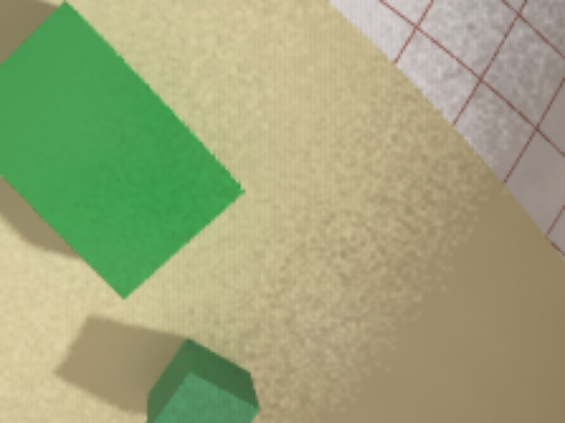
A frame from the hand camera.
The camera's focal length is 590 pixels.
Camera-to-block located at (95,150) range?
[a] 183 mm [b] 39 mm [c] 400 mm [d] 84 mm
a
Camera-to-cube located at (201,404) range?
[a] 379 mm [b] 208 mm
b
Camera-to-point at (310,211) range?
[a] 140 mm [b] 233 mm
b
Camera-to-point at (89,224) range?
[a] 372 mm [b] 188 mm [c] 95 mm
b
Camera-to-point at (358,163) range?
[a] 134 mm [b] 233 mm
b
Camera-to-point at (3,89) range?
[a] 510 mm [b] 174 mm [c] 101 mm [d] 298 mm
b
